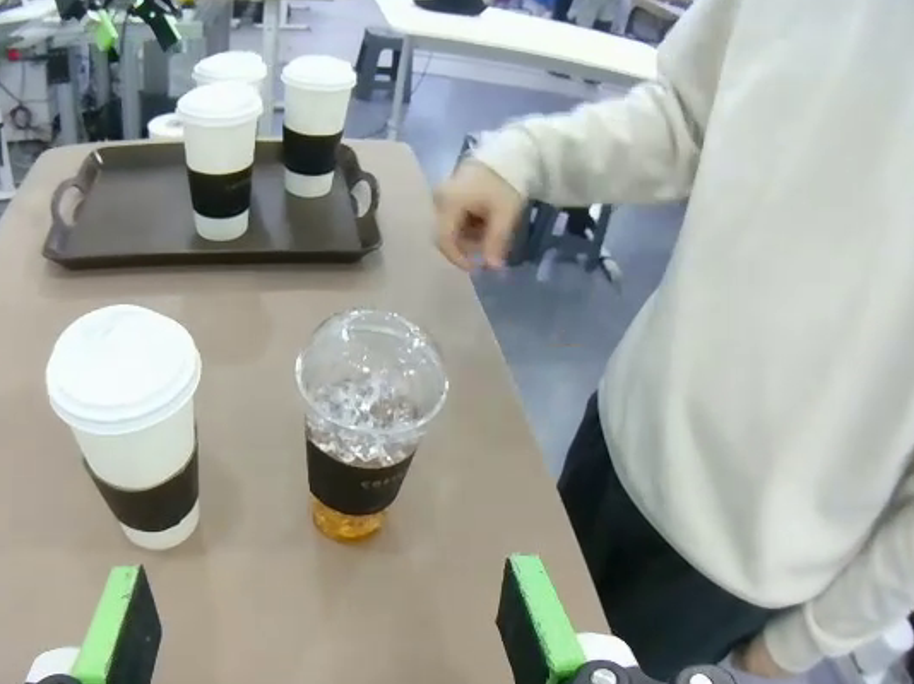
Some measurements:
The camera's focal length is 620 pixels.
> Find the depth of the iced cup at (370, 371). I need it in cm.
About 34 centimeters.
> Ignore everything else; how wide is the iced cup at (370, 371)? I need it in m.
It's about 0.08 meters across.
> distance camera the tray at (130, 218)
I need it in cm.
Around 70 centimeters.
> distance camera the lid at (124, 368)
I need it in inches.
That's 12 inches.
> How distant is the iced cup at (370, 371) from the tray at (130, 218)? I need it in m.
Roughly 0.52 meters.
